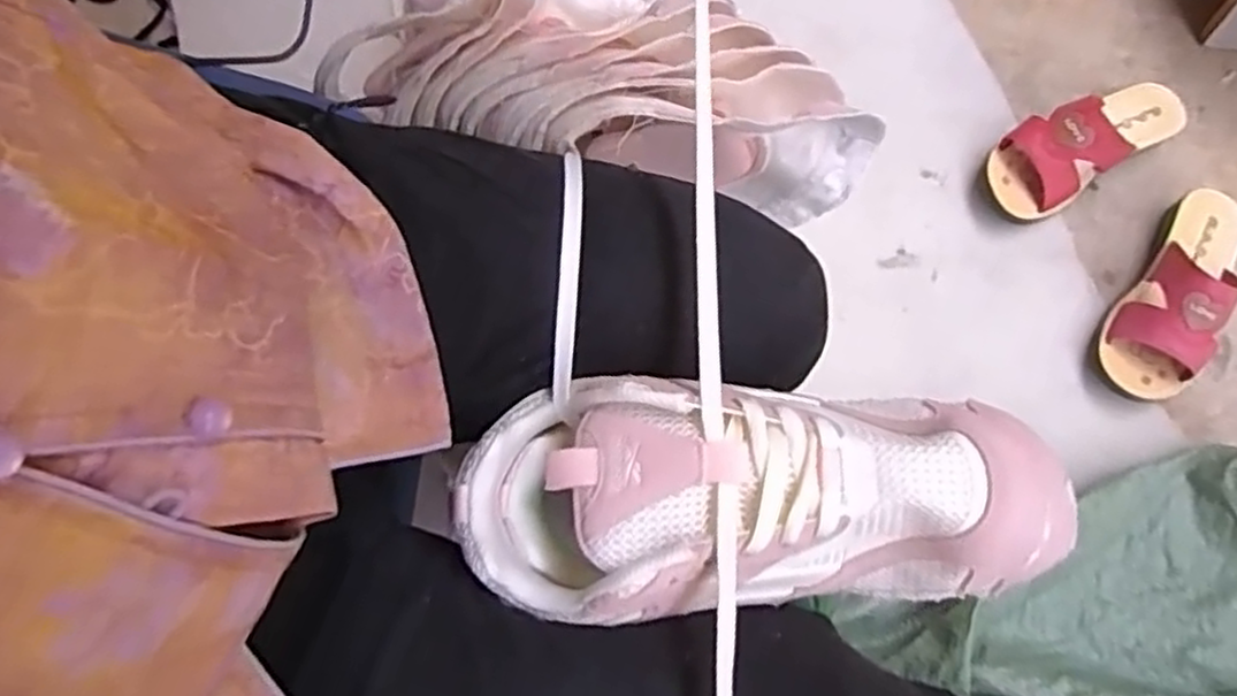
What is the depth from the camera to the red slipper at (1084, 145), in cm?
81.2
